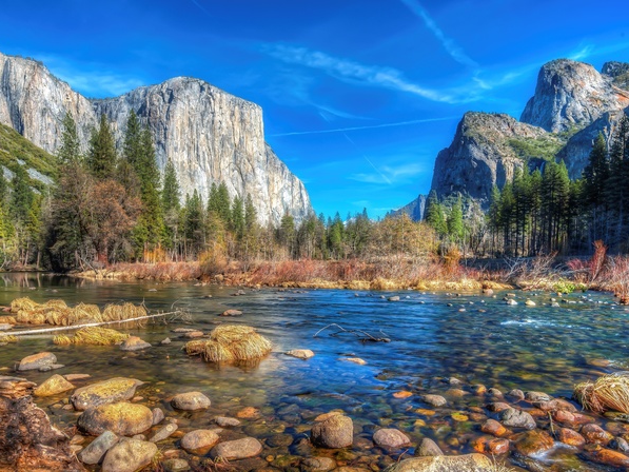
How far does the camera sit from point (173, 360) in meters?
8.24

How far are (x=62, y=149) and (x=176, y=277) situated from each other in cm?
3189

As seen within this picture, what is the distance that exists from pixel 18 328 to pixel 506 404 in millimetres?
12621

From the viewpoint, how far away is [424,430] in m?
5.04

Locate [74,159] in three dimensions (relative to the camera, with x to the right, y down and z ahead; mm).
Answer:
(-32794, -10412, 54561)

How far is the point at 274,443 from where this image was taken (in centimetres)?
469

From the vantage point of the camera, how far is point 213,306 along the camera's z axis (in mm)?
17796

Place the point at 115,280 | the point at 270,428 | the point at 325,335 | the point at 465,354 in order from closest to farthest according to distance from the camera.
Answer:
the point at 270,428 < the point at 465,354 < the point at 325,335 < the point at 115,280

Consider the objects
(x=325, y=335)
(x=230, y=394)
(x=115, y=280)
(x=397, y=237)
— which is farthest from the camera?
(x=397, y=237)

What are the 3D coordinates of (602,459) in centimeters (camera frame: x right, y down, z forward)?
(315, 245, 423)

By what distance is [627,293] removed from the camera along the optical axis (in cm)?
2102

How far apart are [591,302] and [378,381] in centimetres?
1742

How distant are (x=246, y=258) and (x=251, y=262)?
2.19 m

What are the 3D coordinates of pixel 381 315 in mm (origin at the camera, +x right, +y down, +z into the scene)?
(2642, 3117, 15324)

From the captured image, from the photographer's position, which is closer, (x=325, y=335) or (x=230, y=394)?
(x=230, y=394)

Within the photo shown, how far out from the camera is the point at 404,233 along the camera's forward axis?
6023 centimetres

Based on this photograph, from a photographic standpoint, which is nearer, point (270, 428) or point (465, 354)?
point (270, 428)

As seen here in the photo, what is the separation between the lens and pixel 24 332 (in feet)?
31.7

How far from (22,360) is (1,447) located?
5.43 metres

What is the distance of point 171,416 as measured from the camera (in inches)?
212

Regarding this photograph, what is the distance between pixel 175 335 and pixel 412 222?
5891 cm

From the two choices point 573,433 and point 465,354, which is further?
point 465,354

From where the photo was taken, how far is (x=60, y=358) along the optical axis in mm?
8255
